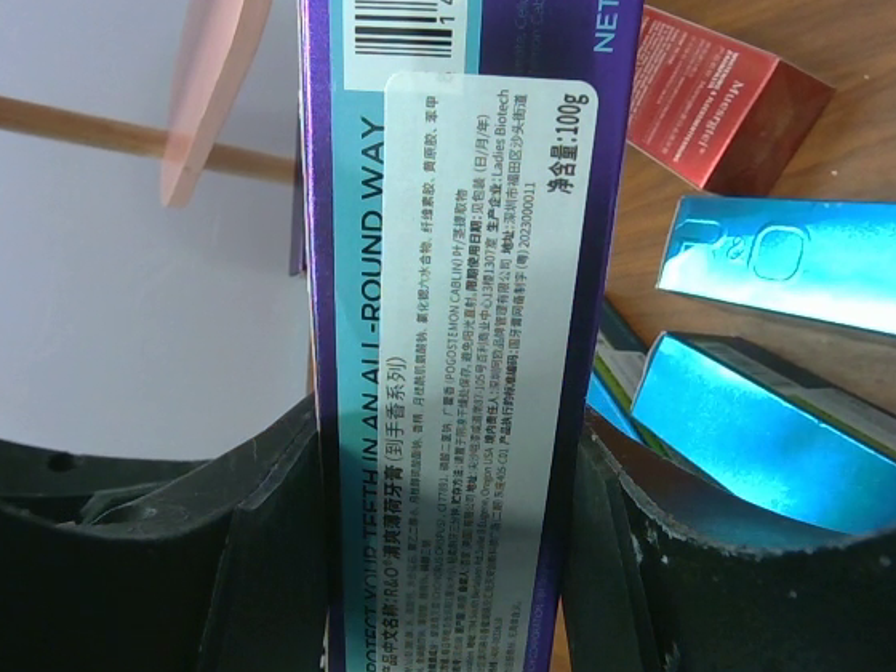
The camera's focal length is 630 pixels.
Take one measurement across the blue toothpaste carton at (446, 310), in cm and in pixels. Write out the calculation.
Actual span ≈ 4.4 cm
Edge pixels: (314, 310), (597, 310)
Span in the image = 597 - 314 = 283 px
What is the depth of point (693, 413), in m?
0.242
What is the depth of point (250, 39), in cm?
35.7
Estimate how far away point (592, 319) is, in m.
0.099
